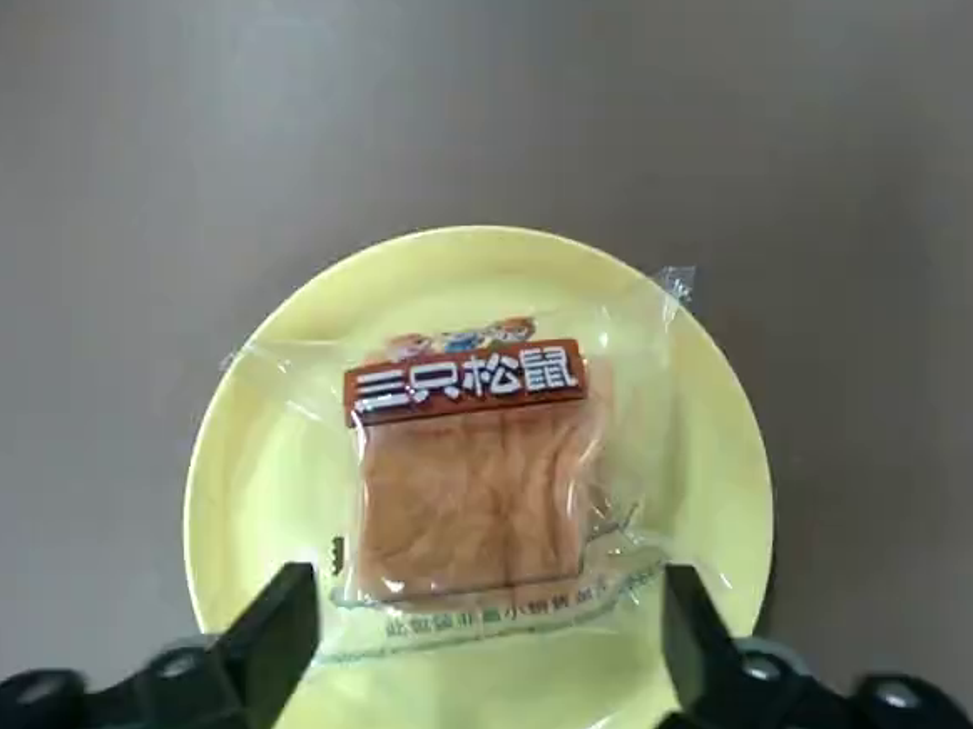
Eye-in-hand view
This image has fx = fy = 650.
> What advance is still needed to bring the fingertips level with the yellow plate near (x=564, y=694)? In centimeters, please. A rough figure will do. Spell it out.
Five centimetres.
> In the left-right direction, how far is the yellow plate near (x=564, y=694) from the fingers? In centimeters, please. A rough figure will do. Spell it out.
Two centimetres right.
